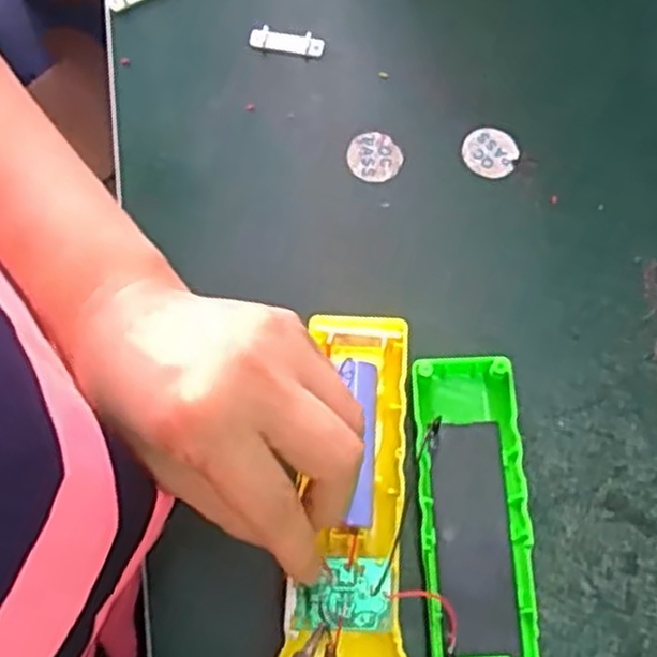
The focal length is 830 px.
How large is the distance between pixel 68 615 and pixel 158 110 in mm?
256

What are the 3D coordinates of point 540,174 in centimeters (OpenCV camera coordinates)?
(10.4, -7.6, 39.6)

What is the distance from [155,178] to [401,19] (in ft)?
0.502

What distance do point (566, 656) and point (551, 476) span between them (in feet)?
0.229

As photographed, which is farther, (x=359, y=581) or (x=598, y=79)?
(x=598, y=79)

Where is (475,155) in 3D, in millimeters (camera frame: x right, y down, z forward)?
(72, -85, 400)

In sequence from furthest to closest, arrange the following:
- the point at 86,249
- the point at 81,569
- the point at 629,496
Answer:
the point at 629,496
the point at 86,249
the point at 81,569

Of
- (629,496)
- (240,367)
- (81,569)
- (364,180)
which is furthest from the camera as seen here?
(364,180)

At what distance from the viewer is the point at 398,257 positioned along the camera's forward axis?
386 mm

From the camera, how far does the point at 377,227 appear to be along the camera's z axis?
0.392 metres

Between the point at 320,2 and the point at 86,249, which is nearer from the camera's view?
the point at 86,249

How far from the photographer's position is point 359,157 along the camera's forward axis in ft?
1.312

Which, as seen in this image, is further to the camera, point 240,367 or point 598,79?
point 598,79

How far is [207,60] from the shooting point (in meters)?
0.422

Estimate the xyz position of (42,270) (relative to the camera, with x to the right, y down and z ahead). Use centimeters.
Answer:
(-9.8, -2.0, 29.2)

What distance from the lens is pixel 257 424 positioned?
0.853 ft

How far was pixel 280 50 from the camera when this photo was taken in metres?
0.422

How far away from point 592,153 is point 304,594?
24.5cm

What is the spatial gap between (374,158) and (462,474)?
0.520ft

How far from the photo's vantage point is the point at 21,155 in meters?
0.321

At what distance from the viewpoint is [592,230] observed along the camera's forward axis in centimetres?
38.5

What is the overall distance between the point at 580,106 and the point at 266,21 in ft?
0.548

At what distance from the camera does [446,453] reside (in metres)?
0.400
